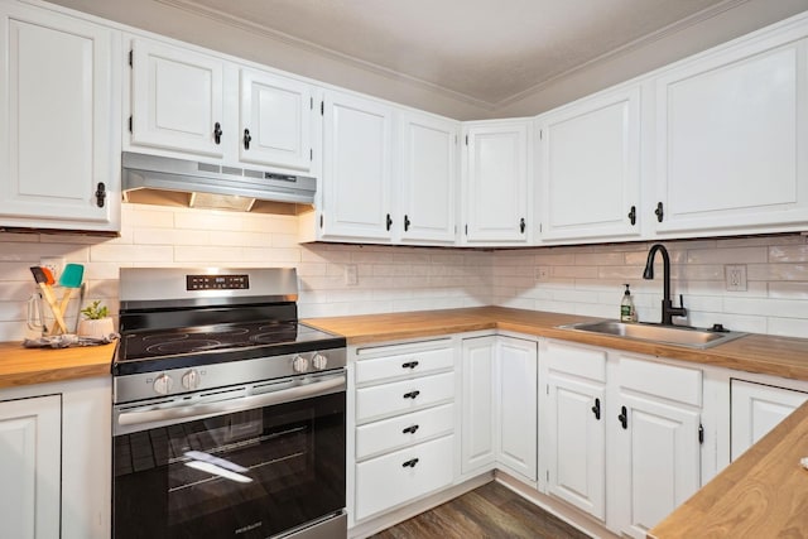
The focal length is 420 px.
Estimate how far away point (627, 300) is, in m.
2.285
